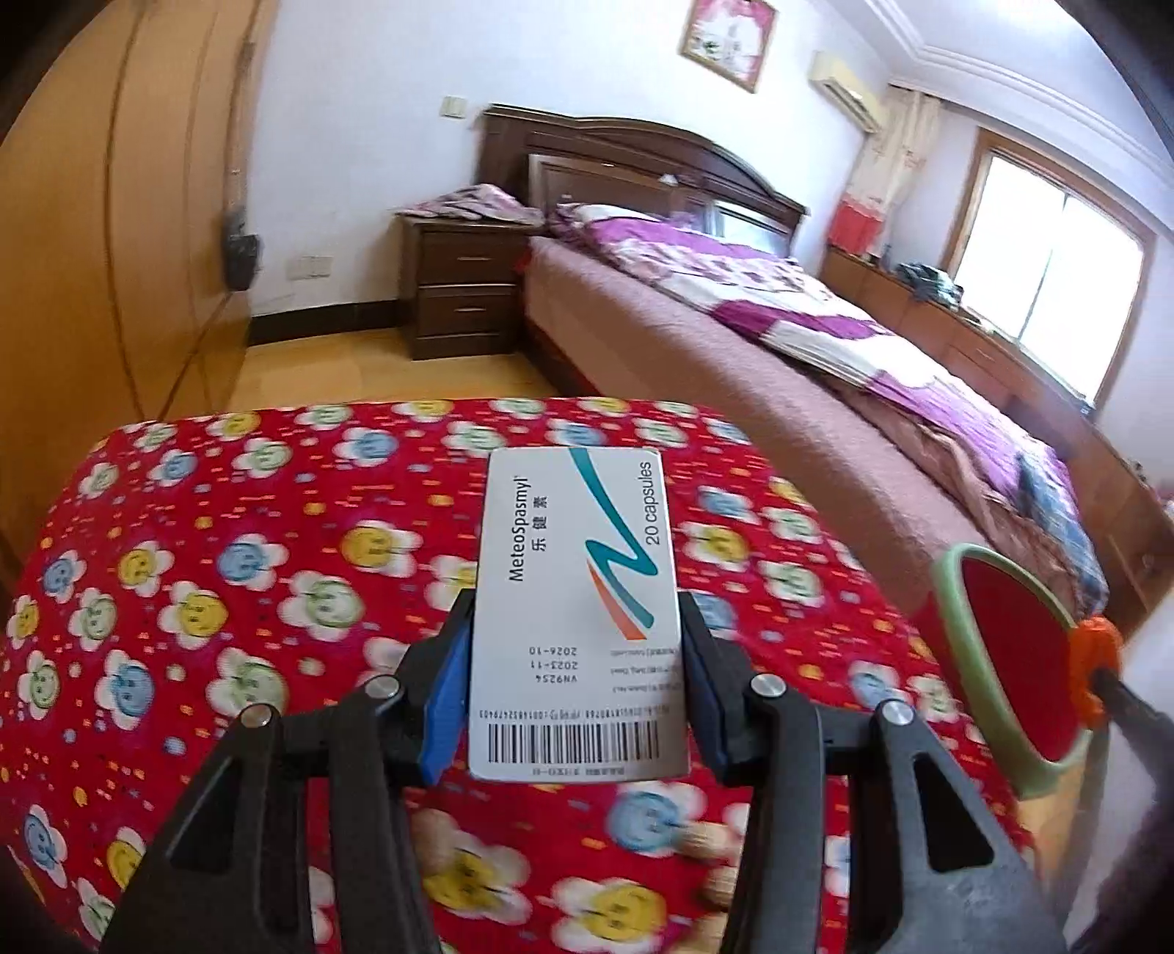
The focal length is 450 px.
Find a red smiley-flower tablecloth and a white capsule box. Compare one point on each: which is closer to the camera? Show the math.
Red smiley-flower tablecloth: pixel (221, 588), depth ≈ 16.5 cm
White capsule box: pixel (577, 617), depth ≈ 10.1 cm
Comparison: 10.1 < 16.5
Closer to the camera: white capsule box
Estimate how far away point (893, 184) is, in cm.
209.9
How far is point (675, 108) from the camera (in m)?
1.572
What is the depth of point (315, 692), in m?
0.146
